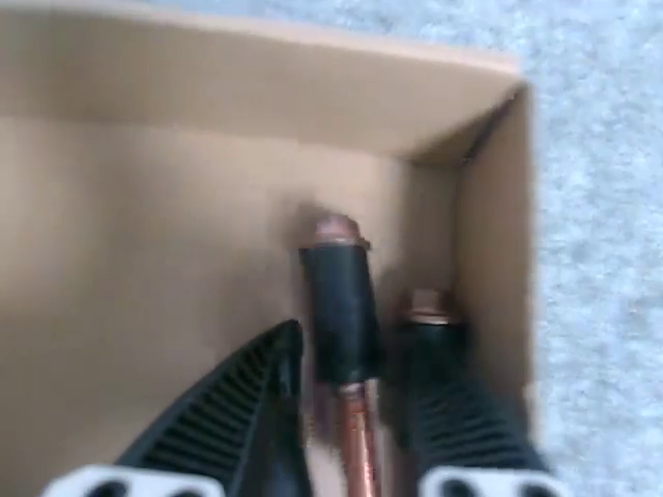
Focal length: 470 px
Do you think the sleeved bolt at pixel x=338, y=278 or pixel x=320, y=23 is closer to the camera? sleeved bolt at pixel x=338, y=278
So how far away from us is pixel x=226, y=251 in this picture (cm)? 13.6
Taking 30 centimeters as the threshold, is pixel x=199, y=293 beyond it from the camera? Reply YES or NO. NO
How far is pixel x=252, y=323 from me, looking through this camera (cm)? 13.3
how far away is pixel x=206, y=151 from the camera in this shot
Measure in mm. 141
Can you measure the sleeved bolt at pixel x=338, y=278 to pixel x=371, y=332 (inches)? 0.7
